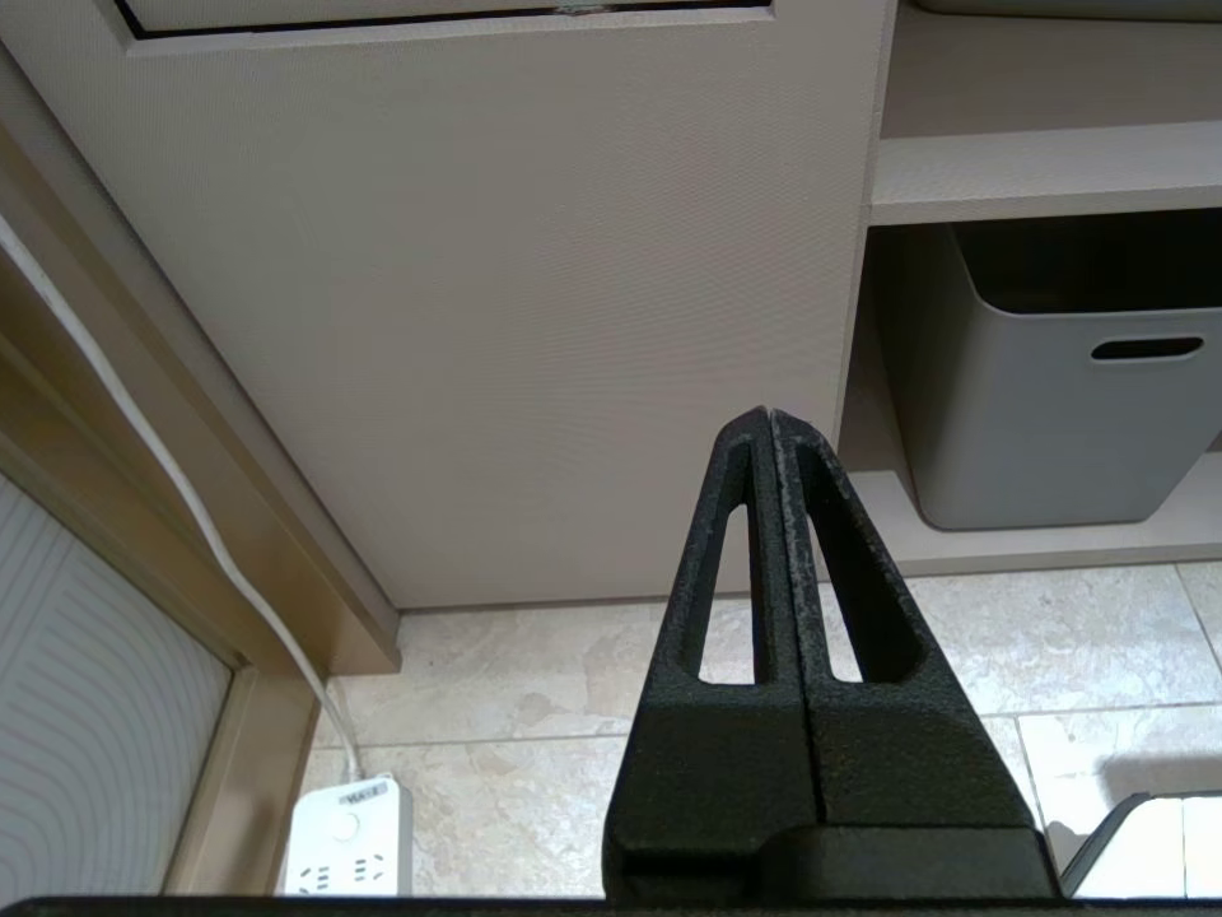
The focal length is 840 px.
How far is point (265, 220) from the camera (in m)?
0.454
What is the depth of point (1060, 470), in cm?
73.7
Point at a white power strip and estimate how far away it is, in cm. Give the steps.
Position in the image: (349, 857)
Opposite edges: (289, 836), (411, 836)
Apparent size = 411 - 289 = 122 px
Physical size ≈ 10.0 cm
Distance from the camera = focal length × physical size / apparent size = 840 × 10.0 / 122 = 68.9 cm
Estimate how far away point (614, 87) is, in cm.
40.5
